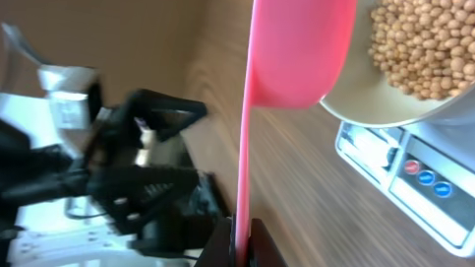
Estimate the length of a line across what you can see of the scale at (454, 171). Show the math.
Real span ≈ 8.8 cm
Edge pixels: (448, 125), (468, 257)
Apparent span = √((468 - 448)² + (257 - 125)²) = 134 px
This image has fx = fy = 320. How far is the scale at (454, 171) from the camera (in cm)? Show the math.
Depth = focal length · real span / apparent span = 320 · 8.8 / 134 = 21.0 cm
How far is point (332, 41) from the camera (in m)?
0.114
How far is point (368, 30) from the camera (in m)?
0.258
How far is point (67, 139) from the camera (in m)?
0.268
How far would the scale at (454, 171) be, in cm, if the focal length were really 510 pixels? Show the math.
Depth = focal length · real span / apparent span = 510 · 8.8 / 134 = 33.5 cm
